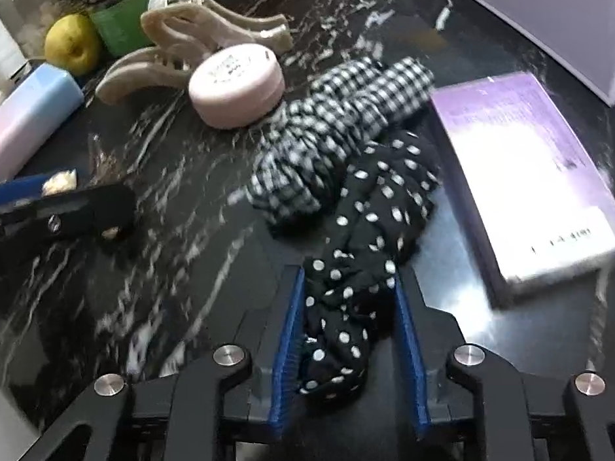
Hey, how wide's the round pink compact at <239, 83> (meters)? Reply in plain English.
The round pink compact at <239, 83> is approximately 0.047 meters in width.
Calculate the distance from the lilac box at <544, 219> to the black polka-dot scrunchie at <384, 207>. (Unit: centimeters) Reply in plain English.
In the real scene, the lilac box at <544, 219> and the black polka-dot scrunchie at <384, 207> are separated by 5.3 centimeters, point to point.
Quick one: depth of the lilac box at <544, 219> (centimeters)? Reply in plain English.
In this image, the depth of the lilac box at <544, 219> is roughly 11.9 centimeters.
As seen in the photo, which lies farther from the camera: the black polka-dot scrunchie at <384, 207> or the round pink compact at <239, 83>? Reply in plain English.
Given the black polka-dot scrunchie at <384, 207> and the round pink compact at <239, 83>, the farther one from the lens is the round pink compact.
